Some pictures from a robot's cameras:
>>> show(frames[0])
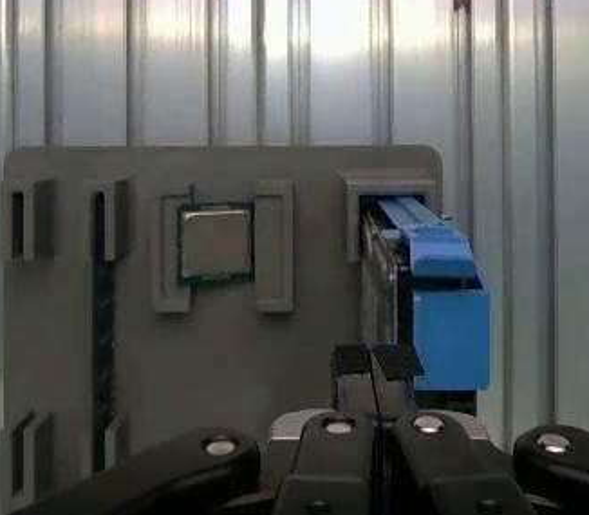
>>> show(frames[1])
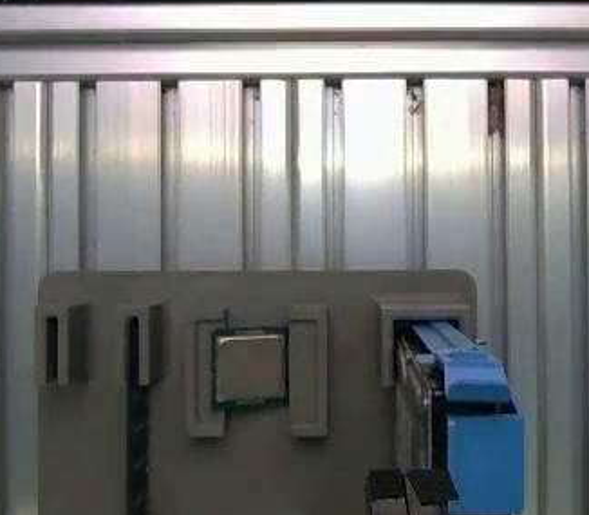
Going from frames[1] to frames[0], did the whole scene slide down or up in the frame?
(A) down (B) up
B
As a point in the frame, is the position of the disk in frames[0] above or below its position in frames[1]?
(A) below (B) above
B
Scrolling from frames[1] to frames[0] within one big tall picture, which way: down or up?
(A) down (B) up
A
